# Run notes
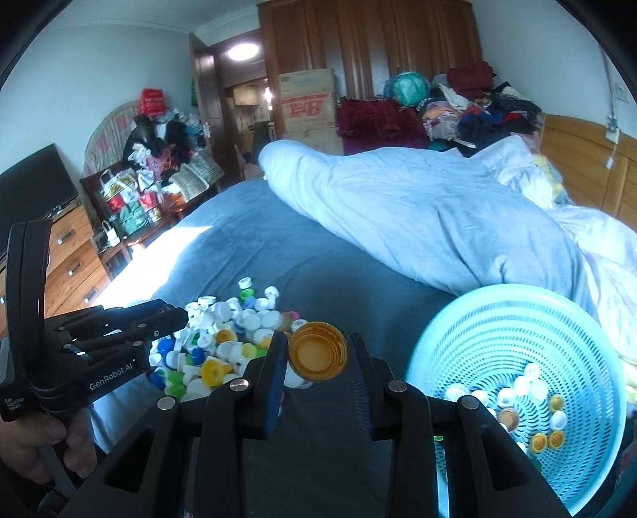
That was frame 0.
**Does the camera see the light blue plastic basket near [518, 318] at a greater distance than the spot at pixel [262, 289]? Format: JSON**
{"answer": false}

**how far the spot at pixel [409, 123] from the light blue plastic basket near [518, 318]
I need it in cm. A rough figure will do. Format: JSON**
{"answer_cm": 151}

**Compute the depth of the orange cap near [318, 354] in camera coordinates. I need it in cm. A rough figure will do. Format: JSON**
{"answer_cm": 11}

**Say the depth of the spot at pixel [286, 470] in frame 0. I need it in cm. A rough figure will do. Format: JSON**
{"answer_cm": 23}

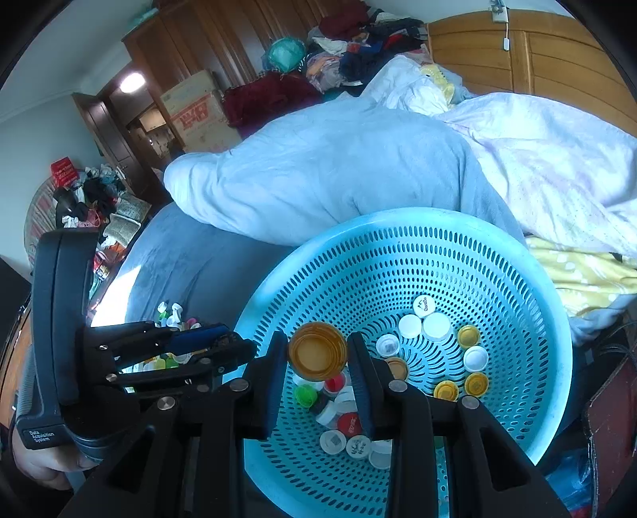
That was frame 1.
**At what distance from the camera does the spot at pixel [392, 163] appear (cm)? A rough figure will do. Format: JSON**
{"answer_cm": 43}

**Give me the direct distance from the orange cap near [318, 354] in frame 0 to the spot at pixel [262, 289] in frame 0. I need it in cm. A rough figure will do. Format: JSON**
{"answer_cm": 44}

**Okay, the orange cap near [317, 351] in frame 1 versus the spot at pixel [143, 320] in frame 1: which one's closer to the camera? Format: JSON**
{"answer": "orange cap near [317, 351] in frame 1"}

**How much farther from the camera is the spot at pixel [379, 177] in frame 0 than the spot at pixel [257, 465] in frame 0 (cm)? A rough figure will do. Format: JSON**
{"answer_cm": 69}

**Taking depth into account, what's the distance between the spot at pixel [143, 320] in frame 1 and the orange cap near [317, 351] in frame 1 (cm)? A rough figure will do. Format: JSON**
{"answer_cm": 67}

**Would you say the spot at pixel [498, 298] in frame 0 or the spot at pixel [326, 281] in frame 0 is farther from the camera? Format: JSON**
{"answer": "spot at pixel [326, 281] in frame 0"}

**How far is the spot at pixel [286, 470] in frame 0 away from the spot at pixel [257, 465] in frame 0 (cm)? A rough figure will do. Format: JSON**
{"answer_cm": 4}

